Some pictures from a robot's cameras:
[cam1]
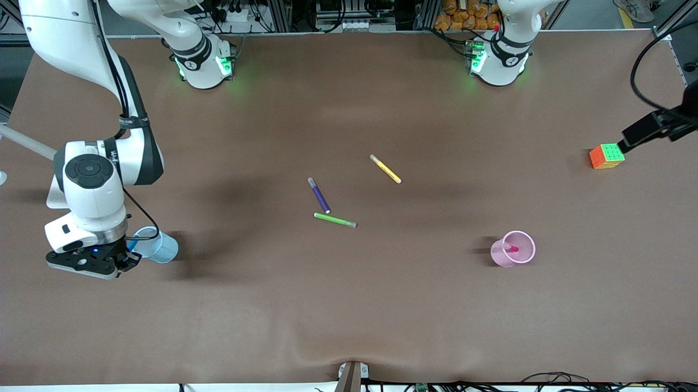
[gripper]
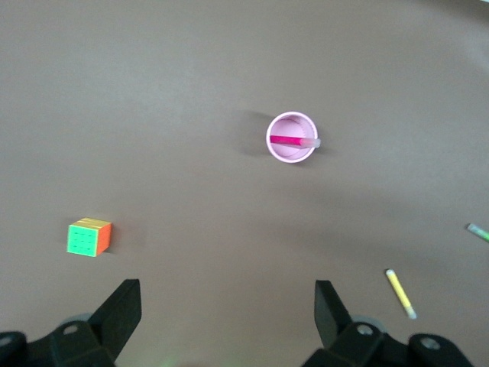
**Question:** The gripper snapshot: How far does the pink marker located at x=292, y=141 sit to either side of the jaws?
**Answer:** I'd say 95 millimeters to the right.

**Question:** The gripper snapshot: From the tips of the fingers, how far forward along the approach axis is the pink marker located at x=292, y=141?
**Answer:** Something like 404 millimeters.

